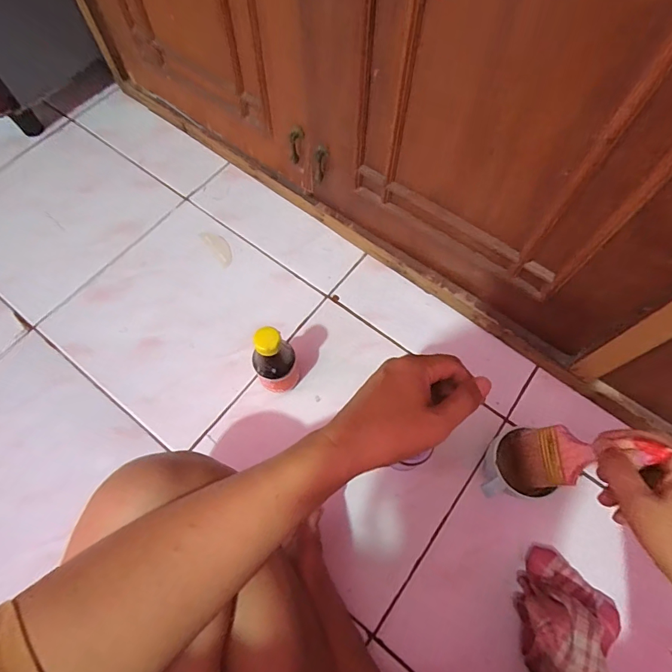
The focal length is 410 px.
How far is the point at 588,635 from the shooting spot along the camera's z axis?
39.1cm

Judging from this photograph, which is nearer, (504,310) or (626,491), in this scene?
(626,491)

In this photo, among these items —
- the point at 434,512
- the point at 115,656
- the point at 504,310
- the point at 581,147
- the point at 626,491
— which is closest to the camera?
the point at 115,656

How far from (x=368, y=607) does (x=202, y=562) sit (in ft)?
0.950

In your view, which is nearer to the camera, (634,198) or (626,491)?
(626,491)

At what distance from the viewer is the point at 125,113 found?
2.697 feet

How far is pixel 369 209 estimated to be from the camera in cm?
57.2

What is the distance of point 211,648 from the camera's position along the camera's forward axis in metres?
0.290

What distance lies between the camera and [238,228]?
0.652m

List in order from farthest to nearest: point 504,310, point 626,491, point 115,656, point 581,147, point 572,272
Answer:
point 504,310 → point 572,272 → point 581,147 → point 626,491 → point 115,656

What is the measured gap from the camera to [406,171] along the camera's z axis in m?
0.483

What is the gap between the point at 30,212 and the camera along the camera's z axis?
2.176 feet

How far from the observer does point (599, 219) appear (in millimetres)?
374

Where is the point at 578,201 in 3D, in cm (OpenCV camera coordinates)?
(21.9, -12.1, 37.4)

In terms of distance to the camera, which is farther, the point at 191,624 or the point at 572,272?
the point at 572,272

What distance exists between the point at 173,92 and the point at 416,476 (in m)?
0.714

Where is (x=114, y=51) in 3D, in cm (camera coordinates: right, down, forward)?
(-37.8, -48.5, 70.6)

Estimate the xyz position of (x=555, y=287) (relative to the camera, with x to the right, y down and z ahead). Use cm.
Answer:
(24.7, -5.4, 46.7)

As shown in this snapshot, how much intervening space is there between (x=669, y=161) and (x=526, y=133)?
0.108 metres

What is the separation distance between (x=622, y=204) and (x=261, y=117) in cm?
46.6

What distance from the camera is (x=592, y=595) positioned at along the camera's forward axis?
1.493 feet

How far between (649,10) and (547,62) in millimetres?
66

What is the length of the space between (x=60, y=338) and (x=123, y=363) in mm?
92
